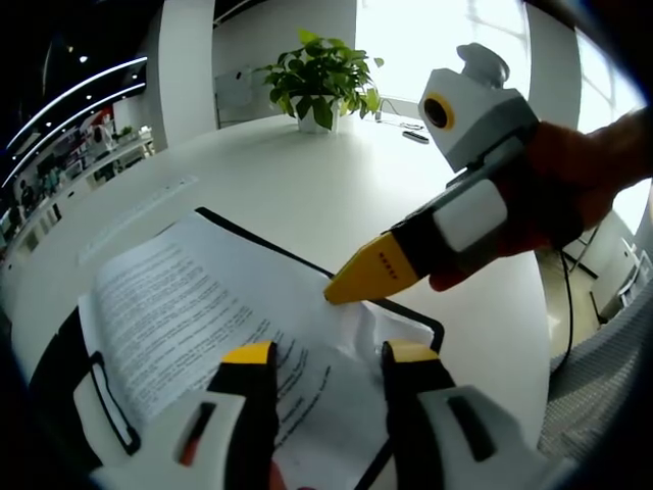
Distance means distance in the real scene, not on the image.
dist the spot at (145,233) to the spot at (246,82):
118.9 inches.
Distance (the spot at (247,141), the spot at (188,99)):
89.5 inches.
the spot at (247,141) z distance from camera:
22.0 inches.
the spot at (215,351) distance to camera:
4.4 inches.
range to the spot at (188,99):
65.8 inches.
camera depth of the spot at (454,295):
6.3 inches.
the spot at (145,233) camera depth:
8.5 inches.
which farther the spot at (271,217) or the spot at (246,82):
The spot at (246,82).
